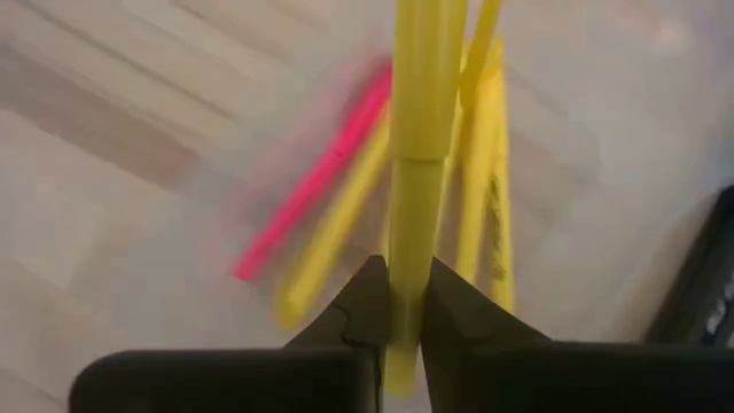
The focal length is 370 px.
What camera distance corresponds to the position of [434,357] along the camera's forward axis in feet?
0.267

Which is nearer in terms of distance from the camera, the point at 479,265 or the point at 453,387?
the point at 453,387

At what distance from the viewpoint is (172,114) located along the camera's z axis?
19.6cm

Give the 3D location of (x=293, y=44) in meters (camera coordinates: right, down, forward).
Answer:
(-0.038, -0.089, 0.200)

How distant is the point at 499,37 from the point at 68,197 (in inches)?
9.65

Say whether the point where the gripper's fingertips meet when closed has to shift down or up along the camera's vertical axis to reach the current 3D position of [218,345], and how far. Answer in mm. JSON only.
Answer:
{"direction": "down", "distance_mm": 52}

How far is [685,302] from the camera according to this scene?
7.39 inches

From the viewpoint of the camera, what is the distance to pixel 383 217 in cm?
19.7

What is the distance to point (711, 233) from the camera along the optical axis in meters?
0.195

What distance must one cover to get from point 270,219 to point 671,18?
0.813ft

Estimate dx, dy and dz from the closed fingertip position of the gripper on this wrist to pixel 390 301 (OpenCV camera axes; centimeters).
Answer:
(-0.4, 0.3, -2.2)

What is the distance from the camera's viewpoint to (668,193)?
20.1 centimetres

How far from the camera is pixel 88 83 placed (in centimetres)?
19.6

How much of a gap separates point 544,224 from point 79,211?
0.245 m

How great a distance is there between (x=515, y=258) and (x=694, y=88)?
0.139m

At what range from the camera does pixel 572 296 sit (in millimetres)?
198

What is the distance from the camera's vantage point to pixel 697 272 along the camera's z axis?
0.189m

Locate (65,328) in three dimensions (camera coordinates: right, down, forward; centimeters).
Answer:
(-15.3, 6.2, 19.0)

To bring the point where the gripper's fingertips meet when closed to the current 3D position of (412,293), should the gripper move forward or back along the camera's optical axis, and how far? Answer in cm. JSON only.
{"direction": "back", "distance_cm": 2.4}

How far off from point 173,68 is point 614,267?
0.259 meters

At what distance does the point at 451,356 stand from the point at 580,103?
188 mm

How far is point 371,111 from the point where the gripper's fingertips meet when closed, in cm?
10.7

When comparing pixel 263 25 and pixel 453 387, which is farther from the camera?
pixel 263 25

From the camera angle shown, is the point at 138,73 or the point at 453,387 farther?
the point at 138,73

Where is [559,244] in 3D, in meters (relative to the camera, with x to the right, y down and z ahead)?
(0.105, 0.019, 0.199)
